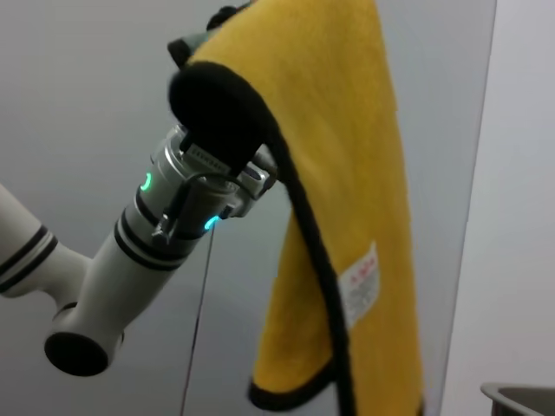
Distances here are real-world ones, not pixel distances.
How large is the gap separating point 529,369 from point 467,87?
423 mm

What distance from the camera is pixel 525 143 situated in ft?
2.438

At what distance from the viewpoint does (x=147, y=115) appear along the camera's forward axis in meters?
0.685

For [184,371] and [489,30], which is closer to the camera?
[184,371]

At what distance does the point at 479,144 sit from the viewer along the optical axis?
0.825m

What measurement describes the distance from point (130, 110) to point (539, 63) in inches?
22.35

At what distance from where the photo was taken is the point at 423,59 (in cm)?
81.4

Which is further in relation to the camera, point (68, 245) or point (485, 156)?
point (485, 156)

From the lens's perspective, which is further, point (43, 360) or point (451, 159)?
point (451, 159)

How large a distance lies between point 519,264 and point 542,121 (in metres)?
0.197

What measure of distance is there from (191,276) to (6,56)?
1.155 feet

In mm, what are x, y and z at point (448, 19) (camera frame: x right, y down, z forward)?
(262, -303, 842)

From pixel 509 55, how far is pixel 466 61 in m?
0.062

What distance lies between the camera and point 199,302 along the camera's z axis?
0.698 m

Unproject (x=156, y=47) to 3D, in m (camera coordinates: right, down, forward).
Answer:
(-0.166, -0.213, 0.692)

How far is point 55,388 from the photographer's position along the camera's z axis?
2.133ft

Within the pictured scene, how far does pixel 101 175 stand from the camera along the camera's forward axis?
2.194ft

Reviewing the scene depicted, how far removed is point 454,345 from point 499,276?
133mm

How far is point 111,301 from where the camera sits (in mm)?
381

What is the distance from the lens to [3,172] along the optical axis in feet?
2.105

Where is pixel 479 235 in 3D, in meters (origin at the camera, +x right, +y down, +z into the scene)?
(0.295, 0.039, 0.793)
